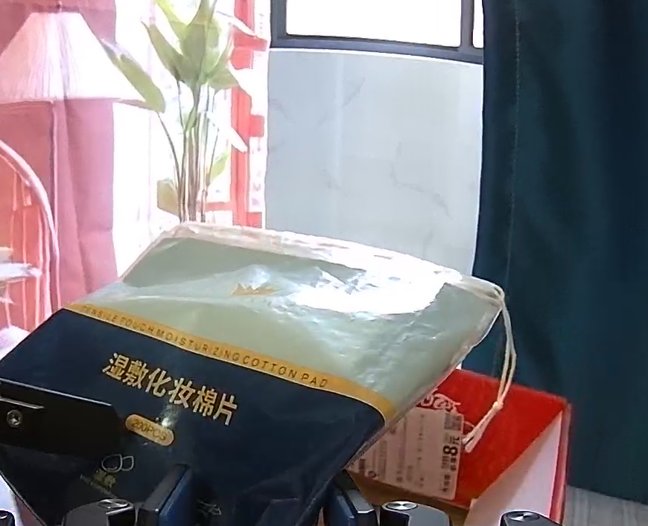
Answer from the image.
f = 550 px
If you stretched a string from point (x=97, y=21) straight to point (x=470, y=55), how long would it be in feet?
5.2 ft.
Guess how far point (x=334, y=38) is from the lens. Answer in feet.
6.6 ft.
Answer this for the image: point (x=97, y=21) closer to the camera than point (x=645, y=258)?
No.
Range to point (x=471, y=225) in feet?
6.7 ft.
